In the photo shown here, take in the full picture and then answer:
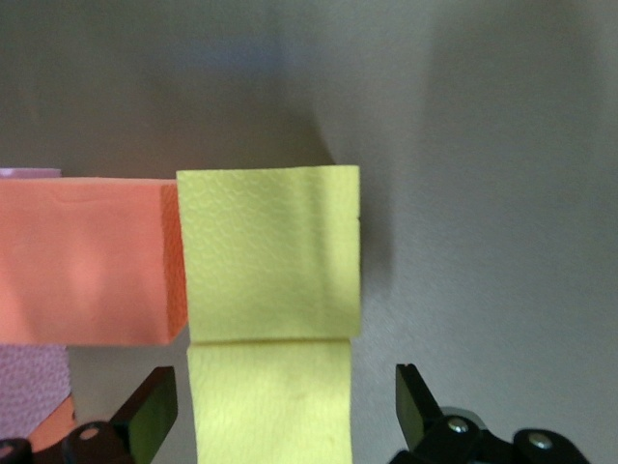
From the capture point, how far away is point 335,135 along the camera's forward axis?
18.2 cm

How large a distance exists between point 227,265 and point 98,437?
59 millimetres

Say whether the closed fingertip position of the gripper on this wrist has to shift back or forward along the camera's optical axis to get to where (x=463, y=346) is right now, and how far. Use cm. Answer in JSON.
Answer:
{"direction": "forward", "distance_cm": 3.7}

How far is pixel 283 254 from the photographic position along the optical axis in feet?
0.41

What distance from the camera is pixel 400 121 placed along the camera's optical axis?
0.596 feet

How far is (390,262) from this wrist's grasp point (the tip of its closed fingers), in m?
0.07

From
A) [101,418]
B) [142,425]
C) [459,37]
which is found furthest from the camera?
[101,418]

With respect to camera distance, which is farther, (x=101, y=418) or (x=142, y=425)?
(x=101, y=418)

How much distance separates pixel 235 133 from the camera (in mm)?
181

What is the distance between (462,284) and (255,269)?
0.12 metres

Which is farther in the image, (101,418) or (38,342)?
(101,418)

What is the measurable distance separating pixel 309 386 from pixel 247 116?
0.12m

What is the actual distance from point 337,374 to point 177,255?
73mm

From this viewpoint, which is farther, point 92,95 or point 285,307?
point 92,95

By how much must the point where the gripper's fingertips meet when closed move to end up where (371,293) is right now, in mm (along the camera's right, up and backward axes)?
(42, 29, -31)

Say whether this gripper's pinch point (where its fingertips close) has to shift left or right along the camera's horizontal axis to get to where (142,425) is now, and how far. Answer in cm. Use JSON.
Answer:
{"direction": "left", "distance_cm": 4.3}

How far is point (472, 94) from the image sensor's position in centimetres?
18.0

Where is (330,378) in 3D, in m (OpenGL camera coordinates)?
(0.007, -0.052, -0.135)

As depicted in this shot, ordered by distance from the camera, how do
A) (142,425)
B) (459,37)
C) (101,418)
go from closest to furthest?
(142,425), (459,37), (101,418)

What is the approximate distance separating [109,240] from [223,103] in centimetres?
8.7

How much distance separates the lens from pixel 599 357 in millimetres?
203

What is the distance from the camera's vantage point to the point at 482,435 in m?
0.10

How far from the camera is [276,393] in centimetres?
13.5

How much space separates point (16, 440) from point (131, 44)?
0.532 ft

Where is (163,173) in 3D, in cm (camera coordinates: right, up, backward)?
(-7.3, 3.0, -18.3)

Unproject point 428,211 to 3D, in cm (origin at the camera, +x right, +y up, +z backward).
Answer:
(5.9, 1.1, -18.9)

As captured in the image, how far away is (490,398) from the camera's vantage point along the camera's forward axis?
0.21 meters
